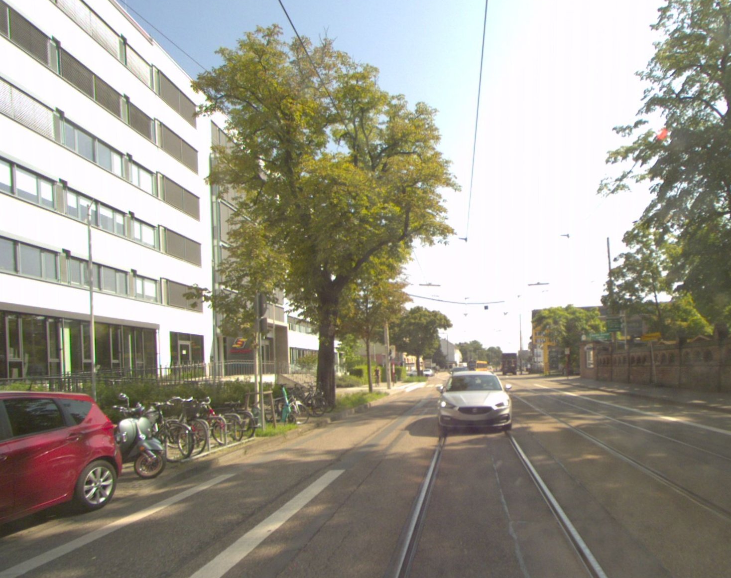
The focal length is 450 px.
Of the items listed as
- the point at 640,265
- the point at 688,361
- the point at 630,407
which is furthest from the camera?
the point at 640,265

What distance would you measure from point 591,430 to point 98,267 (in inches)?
950

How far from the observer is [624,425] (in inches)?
403

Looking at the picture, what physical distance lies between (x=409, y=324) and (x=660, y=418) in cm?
4410

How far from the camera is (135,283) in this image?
1091 inches

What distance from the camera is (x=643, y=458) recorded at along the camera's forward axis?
6.57 meters

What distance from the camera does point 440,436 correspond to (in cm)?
1028

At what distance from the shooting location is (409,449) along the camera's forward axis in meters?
9.02

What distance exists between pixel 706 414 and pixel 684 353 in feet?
28.2

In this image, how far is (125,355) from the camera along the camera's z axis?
26.6 meters

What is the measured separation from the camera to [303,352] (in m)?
50.6

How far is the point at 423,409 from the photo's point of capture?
17523 mm

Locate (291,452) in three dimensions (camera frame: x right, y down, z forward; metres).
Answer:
(-1.54, 3.52, 9.78)

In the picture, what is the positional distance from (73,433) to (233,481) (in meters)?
2.43

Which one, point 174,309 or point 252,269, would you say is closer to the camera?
point 252,269

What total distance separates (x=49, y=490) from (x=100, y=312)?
21500 millimetres

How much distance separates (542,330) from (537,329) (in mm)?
12458

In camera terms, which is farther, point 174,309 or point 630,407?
point 174,309

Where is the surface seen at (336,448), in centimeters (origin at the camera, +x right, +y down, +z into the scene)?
(-60, 350, 988)

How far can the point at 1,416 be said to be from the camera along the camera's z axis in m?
5.36

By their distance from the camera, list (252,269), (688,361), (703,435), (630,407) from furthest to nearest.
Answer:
(688,361)
(630,407)
(252,269)
(703,435)

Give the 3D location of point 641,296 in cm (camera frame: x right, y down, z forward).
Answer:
(1800, 26, 2709)

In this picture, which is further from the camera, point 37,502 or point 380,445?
point 380,445
